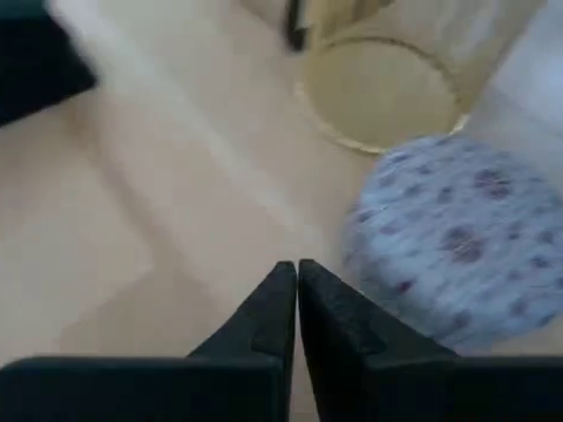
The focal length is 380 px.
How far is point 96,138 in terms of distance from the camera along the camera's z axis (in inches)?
5.94

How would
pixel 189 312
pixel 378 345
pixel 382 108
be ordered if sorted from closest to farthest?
pixel 378 345 < pixel 189 312 < pixel 382 108

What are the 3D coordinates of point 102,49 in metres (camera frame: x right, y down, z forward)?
(-0.086, -0.077, 0.179)

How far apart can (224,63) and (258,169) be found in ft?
0.21

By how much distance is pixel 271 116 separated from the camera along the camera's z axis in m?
0.16

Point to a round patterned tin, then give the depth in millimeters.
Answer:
(467, 239), 97 millimeters

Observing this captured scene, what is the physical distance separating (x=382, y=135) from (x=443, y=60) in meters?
0.06

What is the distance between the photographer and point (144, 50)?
0.18 m

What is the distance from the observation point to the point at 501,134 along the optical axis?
0.523 ft

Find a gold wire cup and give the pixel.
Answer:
[378,95]

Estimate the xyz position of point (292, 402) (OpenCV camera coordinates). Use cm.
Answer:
(0.3, 5.3, 10.5)

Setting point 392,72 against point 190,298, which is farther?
point 392,72

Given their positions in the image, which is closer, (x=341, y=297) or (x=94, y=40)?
(x=341, y=297)

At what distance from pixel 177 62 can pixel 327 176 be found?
0.09m

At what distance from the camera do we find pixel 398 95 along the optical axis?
0.550 feet

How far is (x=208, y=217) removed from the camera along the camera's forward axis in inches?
5.29

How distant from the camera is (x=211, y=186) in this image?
14.1 centimetres

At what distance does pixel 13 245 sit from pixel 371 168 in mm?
131

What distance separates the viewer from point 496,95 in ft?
0.56
